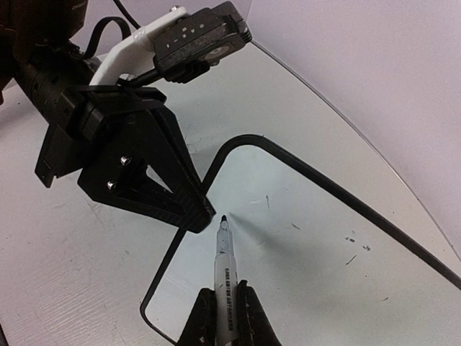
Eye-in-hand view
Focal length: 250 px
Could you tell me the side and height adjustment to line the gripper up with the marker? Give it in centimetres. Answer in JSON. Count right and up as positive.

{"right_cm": -0.2, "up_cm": 0.6}

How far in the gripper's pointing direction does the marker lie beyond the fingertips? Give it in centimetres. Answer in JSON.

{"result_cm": 1.6}

